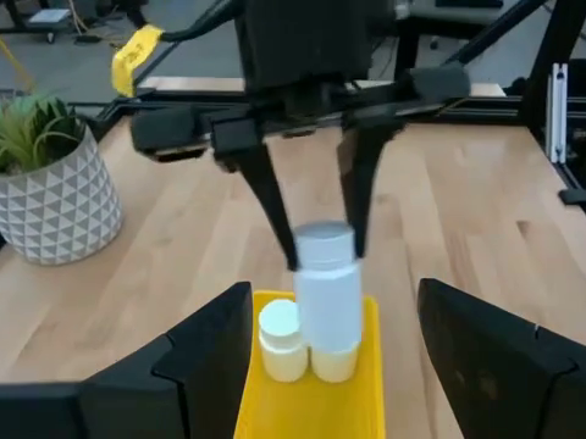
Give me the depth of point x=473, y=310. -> ~8.2 cm
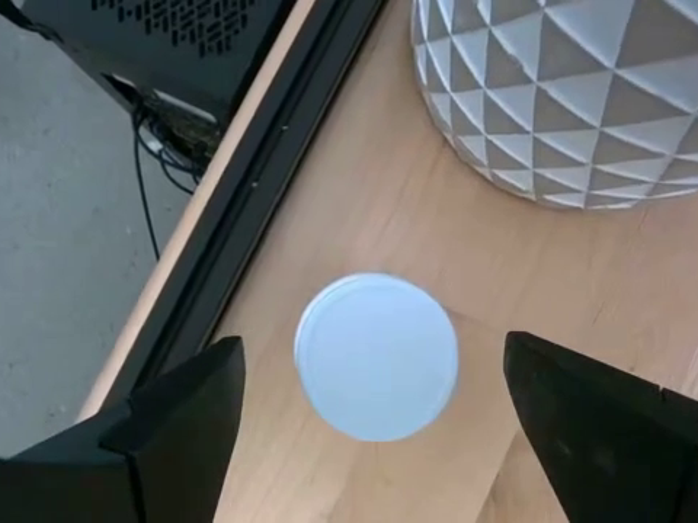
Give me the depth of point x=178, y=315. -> ~15.0 cm
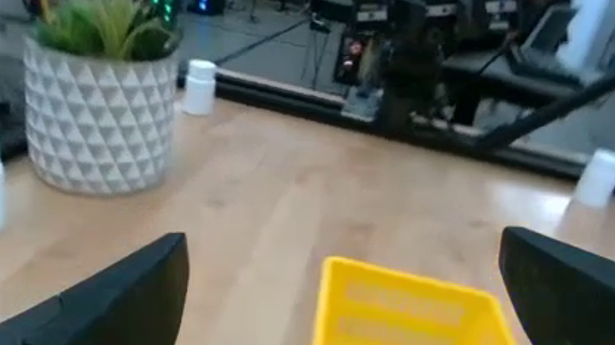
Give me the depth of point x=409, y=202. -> ~54.6 cm
